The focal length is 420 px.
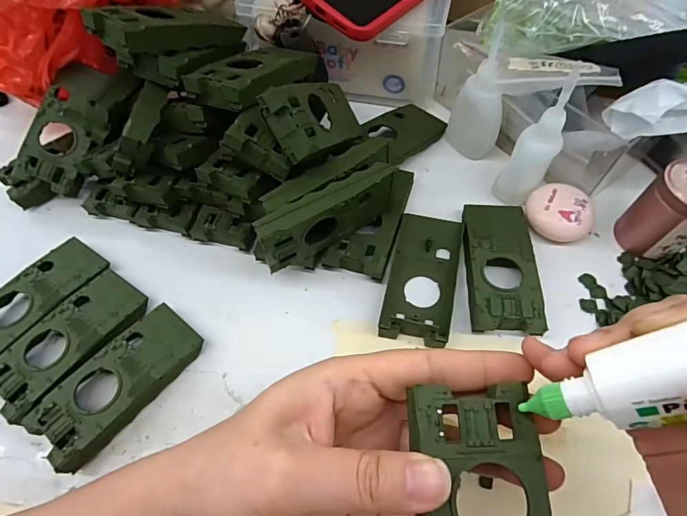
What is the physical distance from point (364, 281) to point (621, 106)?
0.207m

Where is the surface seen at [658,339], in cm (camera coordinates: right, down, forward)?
(9.7, 2.5, 12.8)

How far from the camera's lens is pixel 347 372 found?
16.9 cm

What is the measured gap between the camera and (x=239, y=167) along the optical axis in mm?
290

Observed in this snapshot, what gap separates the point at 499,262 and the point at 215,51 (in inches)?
10.31

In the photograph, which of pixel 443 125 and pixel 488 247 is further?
pixel 443 125

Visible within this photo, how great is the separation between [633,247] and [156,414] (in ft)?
1.172

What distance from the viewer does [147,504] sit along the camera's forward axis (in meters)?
0.167

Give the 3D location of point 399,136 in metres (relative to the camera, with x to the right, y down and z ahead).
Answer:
(0.047, -0.103, 0.351)

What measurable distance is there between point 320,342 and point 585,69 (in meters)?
0.260

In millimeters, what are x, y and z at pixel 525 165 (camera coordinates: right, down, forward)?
(136, -69, 309)

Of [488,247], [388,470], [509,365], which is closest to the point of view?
[388,470]

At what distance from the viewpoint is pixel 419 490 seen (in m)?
0.140

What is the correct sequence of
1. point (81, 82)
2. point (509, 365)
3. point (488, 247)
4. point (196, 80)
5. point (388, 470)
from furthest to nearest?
1. point (81, 82)
2. point (488, 247)
3. point (196, 80)
4. point (509, 365)
5. point (388, 470)

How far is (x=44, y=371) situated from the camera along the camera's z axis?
0.887ft

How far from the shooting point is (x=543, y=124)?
0.288 metres

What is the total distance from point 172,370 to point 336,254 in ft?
0.442

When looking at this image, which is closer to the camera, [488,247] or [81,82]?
[488,247]

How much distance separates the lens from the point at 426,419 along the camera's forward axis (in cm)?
15.5

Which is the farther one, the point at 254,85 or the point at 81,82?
the point at 81,82

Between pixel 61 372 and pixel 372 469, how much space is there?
22.9 cm

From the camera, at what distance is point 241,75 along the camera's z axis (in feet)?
0.906

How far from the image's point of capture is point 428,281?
0.307m
